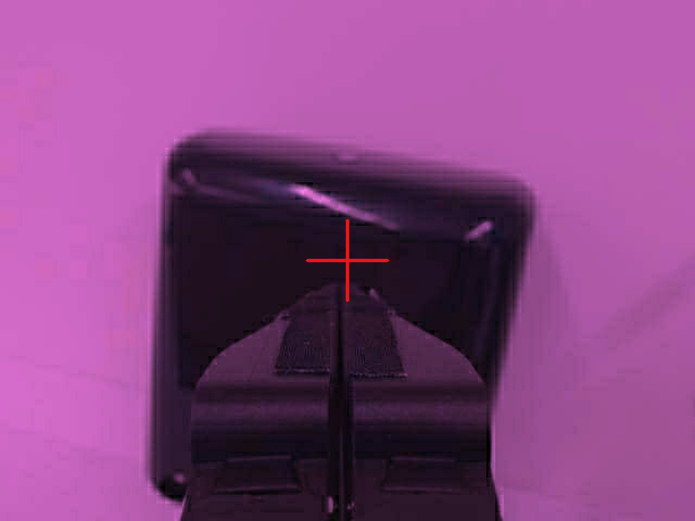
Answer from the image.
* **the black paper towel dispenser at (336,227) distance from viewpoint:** 538 mm
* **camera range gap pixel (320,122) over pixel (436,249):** 147 mm
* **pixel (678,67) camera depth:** 593 mm
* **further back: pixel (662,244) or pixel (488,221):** pixel (662,244)
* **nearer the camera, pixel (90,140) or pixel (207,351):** pixel (207,351)
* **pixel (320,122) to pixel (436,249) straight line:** 214 mm
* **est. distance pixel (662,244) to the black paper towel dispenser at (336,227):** 306 mm
